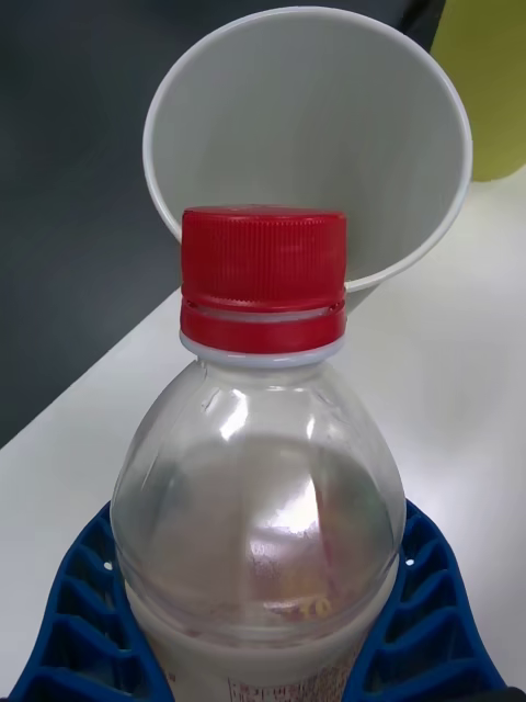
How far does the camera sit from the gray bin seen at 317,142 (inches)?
15.2 inches
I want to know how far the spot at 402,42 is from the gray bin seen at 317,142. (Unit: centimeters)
11.3 centimeters
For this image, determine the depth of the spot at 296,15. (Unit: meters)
0.291 meters
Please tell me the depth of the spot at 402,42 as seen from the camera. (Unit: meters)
0.284 meters
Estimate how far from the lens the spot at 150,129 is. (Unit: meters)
0.274 meters
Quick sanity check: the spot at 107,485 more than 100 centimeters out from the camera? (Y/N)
N
